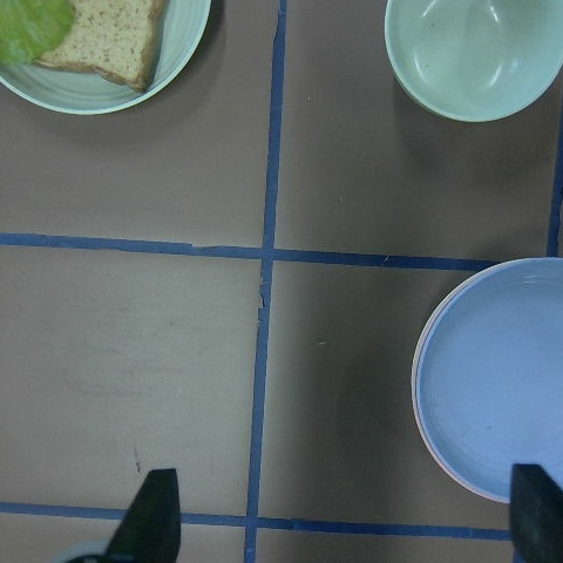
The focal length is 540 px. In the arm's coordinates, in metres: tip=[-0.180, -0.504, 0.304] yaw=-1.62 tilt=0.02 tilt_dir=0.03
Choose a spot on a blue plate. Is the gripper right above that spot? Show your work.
Blue plate: at (538, 357)
Where the gripper would land: (314, 319)
Error right in the image ≈ 0.192 m
Error up in the image ≈ -0.035 m
Image right, in the arm's axes = (cos(yaw), sin(yaw)) = (cos(-1.62), sin(-1.62)) = (-0.049, -0.999)
Image up, in the arm's axes = (-sin(yaw), cos(yaw)) = (0.999, -0.049)
Move = error right × image right + error up × image up = 0.192 × (-0.049, -0.999) + (-0.035) × (0.999, -0.049) = (-0.044, -0.190) m
Goal = tip + move = (-0.180, -0.504) + (-0.044, -0.190) = (-0.224, -0.694) m
Distance to move = √((-0.044)² + (-0.190)²) = 0.195 m
Lined up (within 0.02 m)? 0.195 ≥ 0.02, so no
